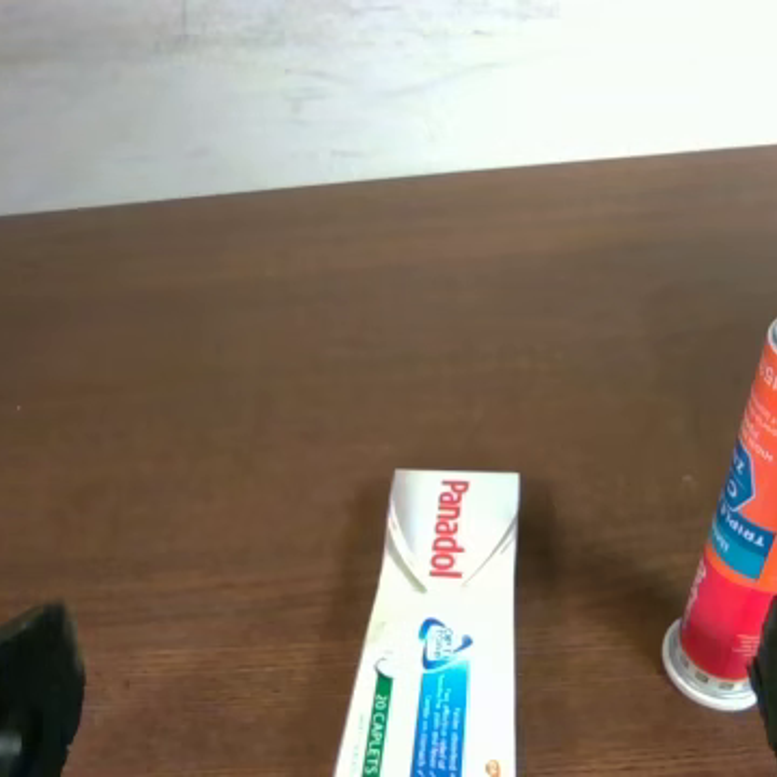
- Please report the distance between the lens and the white Panadol box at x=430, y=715.
A) 19 in B) 8 in C) 12 in D) 29 in
- B) 8 in
